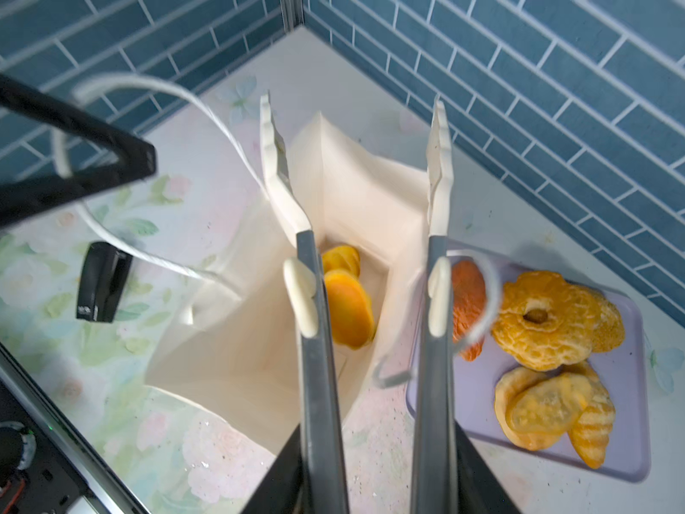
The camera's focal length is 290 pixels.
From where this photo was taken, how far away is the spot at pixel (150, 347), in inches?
17.1 inches, roughly.

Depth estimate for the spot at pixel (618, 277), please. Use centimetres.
That's 48.2 centimetres.

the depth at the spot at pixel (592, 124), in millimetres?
About 387 millimetres.

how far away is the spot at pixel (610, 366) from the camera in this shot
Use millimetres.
Somewhere near 427 millimetres.

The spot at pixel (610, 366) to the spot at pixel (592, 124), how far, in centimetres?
Roughly 35.9 centimetres.

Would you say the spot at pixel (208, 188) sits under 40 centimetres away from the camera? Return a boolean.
false

